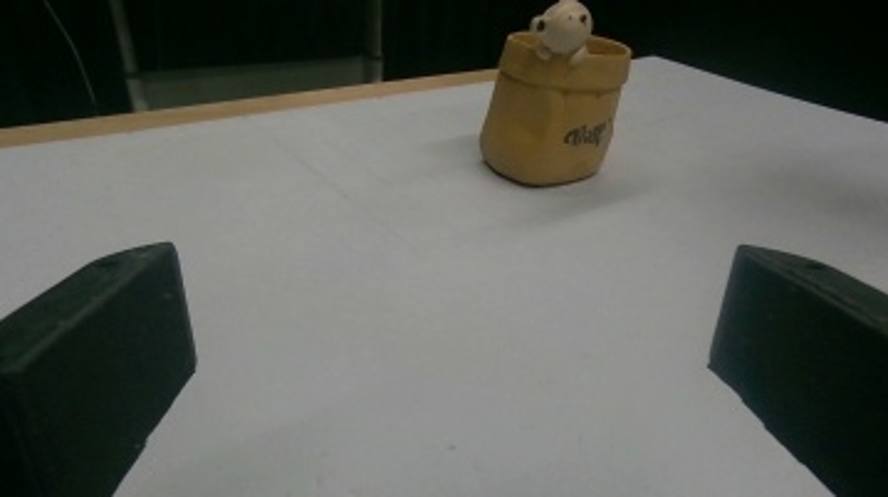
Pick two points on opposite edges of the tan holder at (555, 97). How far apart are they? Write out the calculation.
True span ~ 7.2 cm
Edges: (533, 183), (566, 59)
Apparent span = sqrt((566 - 533)**2 + (183 - 59)**2) = 128 px
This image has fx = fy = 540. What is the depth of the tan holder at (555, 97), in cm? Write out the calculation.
Depth = focal length * true span / apparent span = 540 * 7.2 / 128 = 30.4 cm
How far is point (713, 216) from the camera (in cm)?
32.6
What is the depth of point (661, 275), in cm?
26.6
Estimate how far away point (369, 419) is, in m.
0.180
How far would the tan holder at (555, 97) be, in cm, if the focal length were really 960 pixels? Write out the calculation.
Depth = focal length * true span / apparent span = 960 * 7.2 / 128 = 54.0 cm
